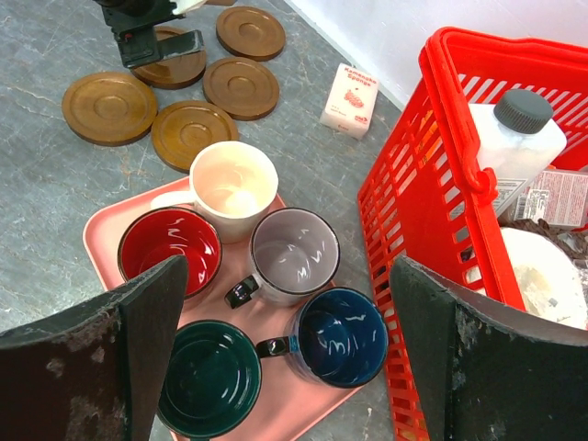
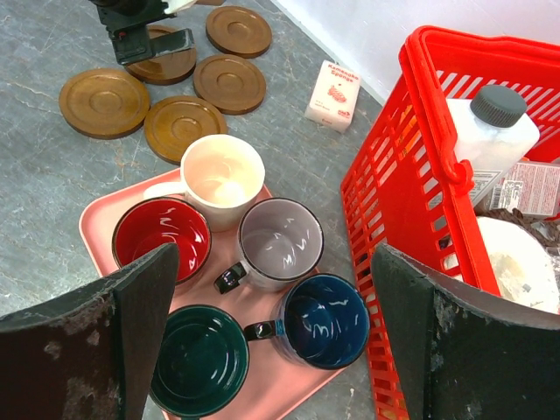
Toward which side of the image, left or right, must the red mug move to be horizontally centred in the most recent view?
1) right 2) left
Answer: 1
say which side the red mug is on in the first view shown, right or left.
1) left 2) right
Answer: 1
